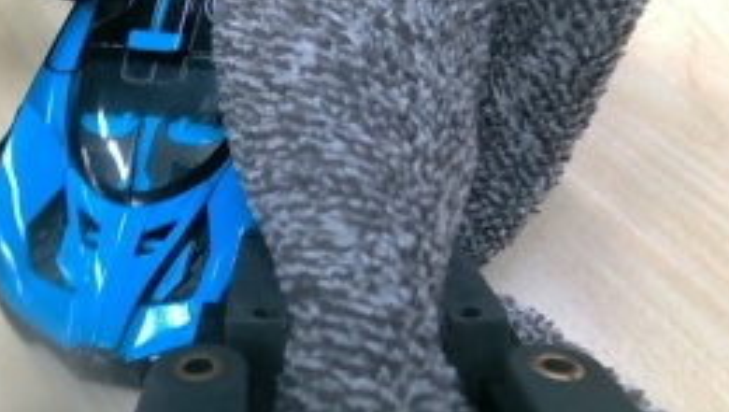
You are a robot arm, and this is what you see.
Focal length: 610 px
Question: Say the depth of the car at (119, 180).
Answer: 12.0 centimeters.

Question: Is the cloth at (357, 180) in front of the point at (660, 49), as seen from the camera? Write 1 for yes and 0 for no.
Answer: 1

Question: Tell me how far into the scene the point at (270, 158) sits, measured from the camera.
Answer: 8.1 centimeters.

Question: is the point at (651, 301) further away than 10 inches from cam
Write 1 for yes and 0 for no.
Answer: 0

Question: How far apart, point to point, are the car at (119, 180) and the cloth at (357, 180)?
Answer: 6.4 centimeters.

